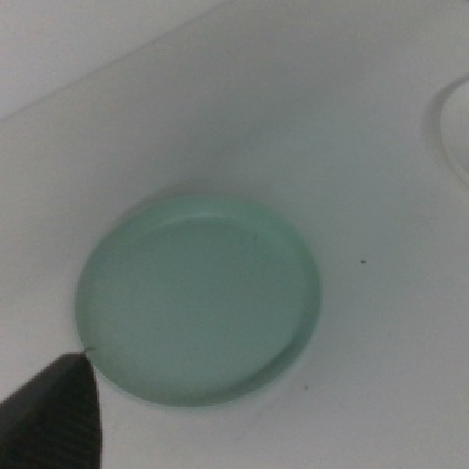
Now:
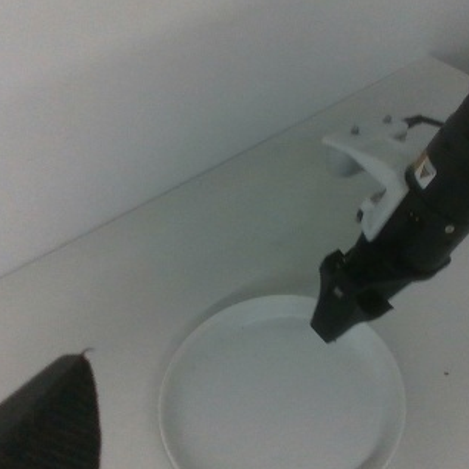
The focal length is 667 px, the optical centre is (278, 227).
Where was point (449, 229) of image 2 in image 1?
moved
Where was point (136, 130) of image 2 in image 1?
[32, 17]
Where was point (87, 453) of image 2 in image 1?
on the gripper
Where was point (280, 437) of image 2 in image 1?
[200, 331]
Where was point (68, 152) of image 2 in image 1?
out of view
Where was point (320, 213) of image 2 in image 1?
[238, 106]
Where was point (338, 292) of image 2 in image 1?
moved
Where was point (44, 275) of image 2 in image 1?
out of view
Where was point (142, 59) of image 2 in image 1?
out of view
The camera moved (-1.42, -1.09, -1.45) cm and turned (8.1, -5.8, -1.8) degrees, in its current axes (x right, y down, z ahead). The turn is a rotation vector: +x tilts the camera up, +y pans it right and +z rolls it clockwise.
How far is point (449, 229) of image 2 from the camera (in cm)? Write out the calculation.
In image 1: it moved, so can't triangulate
Depth by eye ≈ 42.8 cm
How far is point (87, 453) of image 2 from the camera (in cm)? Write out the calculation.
In image 1: it moves with the camera, so can't triangulate
Depth by eye ≈ 11.3 cm
